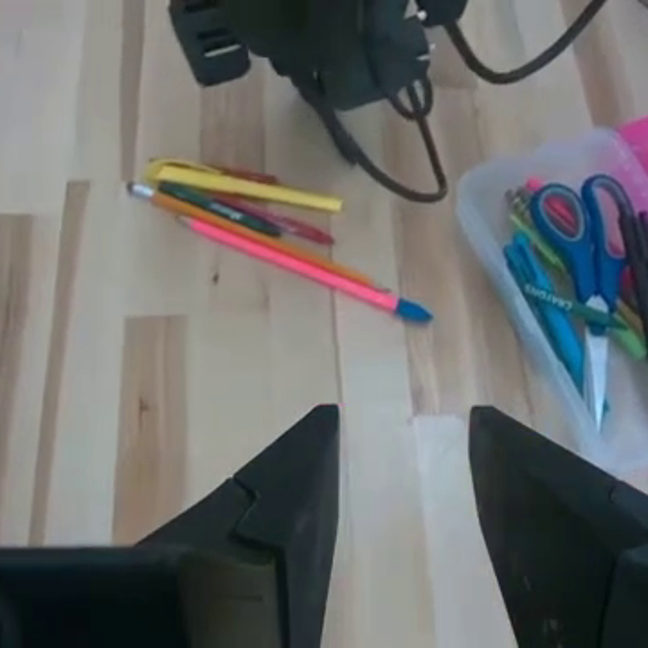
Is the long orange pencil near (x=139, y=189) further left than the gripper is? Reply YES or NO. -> YES
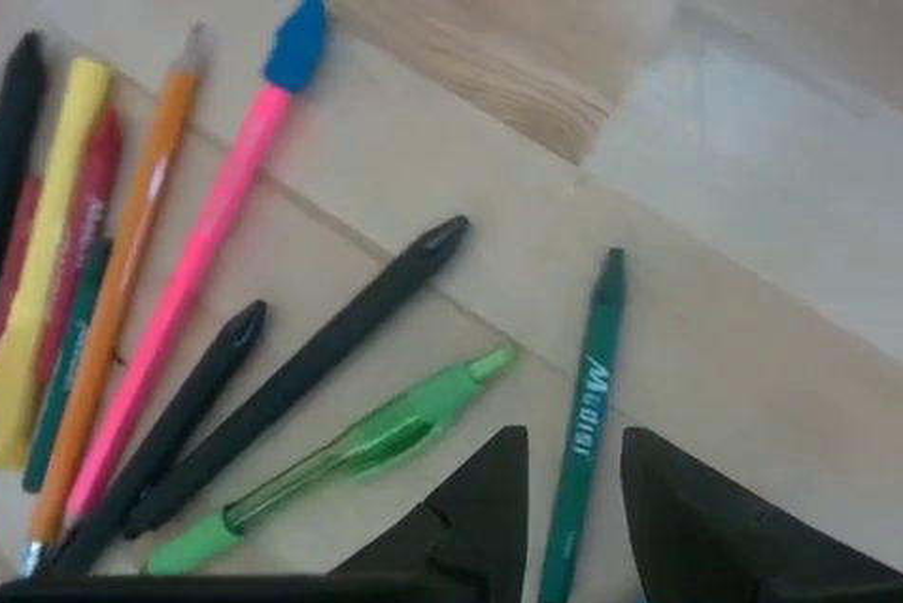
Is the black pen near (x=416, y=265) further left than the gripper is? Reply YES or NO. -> YES
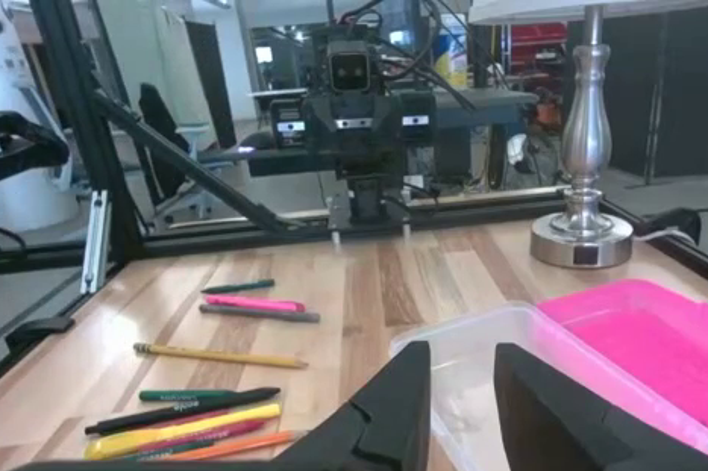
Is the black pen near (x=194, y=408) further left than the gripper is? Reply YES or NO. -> YES
